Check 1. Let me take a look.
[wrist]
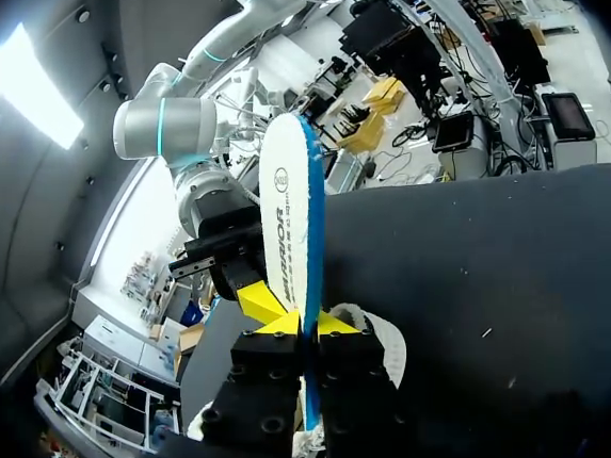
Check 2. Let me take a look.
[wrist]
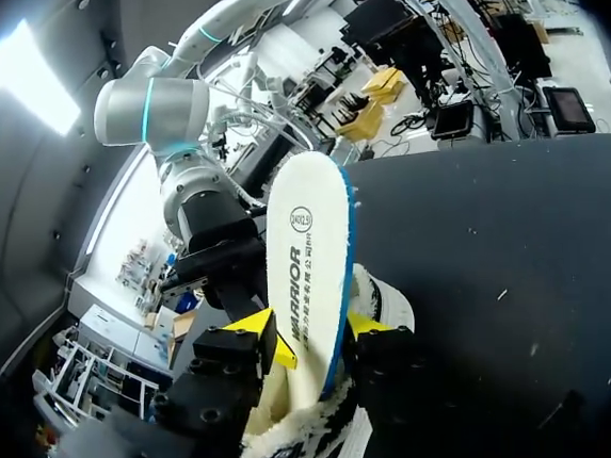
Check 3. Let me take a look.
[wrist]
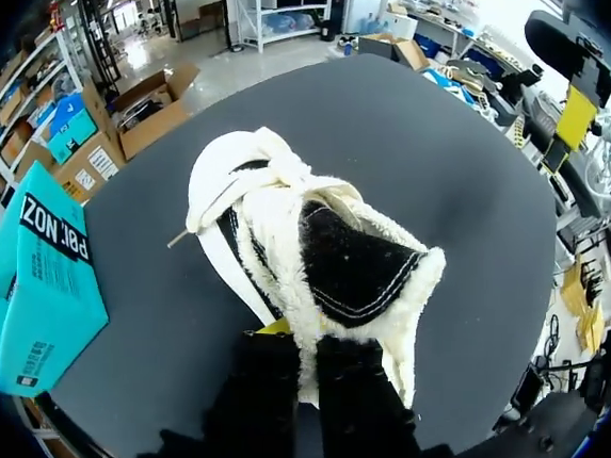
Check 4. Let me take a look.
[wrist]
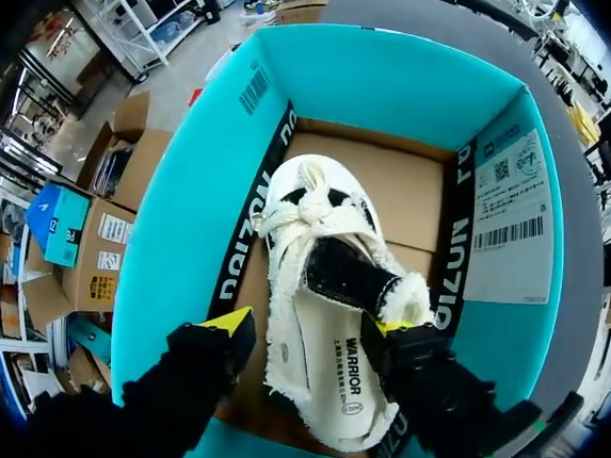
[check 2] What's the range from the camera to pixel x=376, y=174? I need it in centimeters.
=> Looks like 27.5 cm.
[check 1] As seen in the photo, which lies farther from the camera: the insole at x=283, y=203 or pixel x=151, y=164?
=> Pixel x=151, y=164 is more distant.
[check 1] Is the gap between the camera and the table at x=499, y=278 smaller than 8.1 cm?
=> no
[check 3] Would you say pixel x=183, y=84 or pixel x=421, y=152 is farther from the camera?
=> I'd go with pixel x=183, y=84.
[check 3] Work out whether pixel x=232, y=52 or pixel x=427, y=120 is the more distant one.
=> Pixel x=232, y=52 is deeper.
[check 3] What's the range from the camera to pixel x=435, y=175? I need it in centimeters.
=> Estimated at 28.4 cm.
